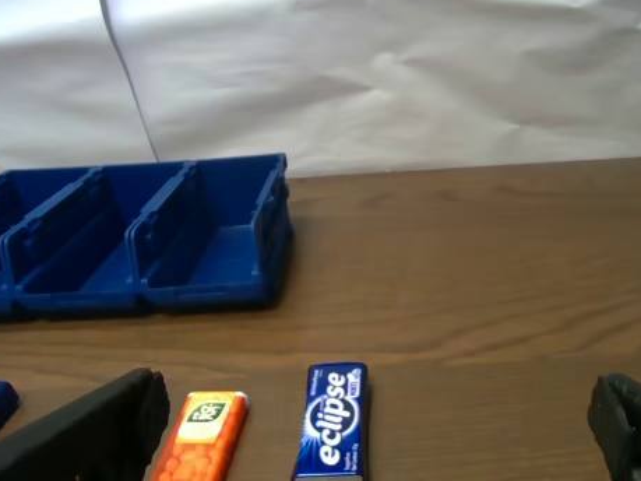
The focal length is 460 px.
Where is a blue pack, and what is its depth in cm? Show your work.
Position in the image: (337, 413)
Edges: (303, 420), (368, 422)
Apparent size = √((368 - 303)² + (422 - 420)²) = 65 px
True size ≈ 3.7 cm
Depth = focal length · true size / apparent size = 460 · 3.7 / 65 = 26.2 cm
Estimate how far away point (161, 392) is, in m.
0.096
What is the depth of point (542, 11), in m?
0.504
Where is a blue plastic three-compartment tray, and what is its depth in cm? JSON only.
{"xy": [45, 266], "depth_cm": 37.7}
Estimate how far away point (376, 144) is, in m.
0.578
